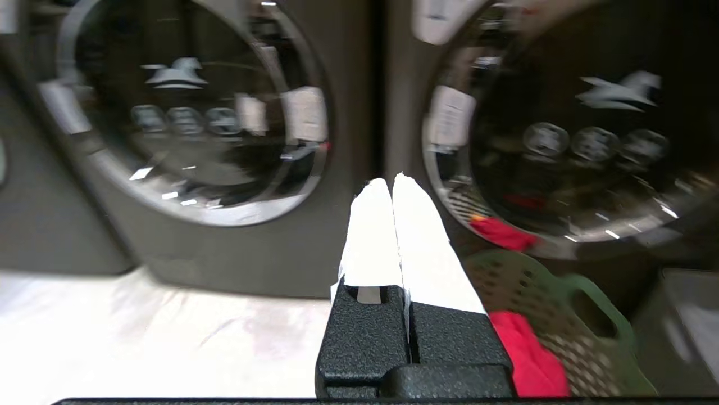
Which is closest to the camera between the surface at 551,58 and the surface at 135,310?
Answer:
surface at 551,58
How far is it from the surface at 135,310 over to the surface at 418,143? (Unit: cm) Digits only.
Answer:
88.6
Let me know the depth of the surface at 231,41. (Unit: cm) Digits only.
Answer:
57.0
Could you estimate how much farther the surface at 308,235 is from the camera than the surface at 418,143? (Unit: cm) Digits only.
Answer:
21.0
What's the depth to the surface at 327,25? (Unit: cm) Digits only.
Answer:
54.0
